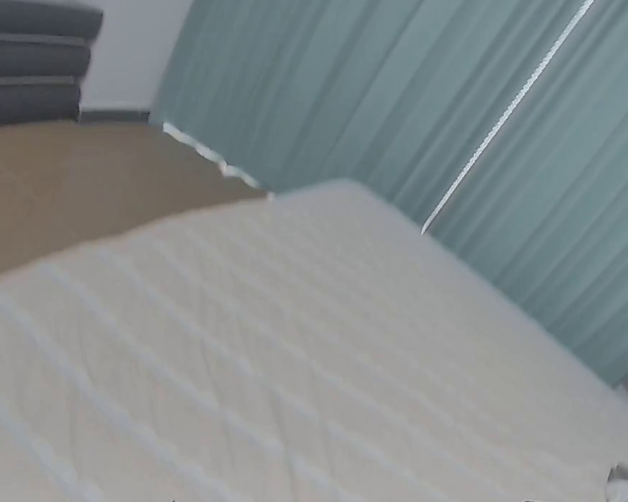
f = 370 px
Out of pixel column 434, row 352 and pixel column 358, row 406, closest to the camera is pixel column 358, row 406.
As for pixel column 63, row 489 and pixel column 547, row 146, the farther away is pixel column 547, row 146.
Measured from the camera, pixel column 400, row 353 is 24.4 inches away.
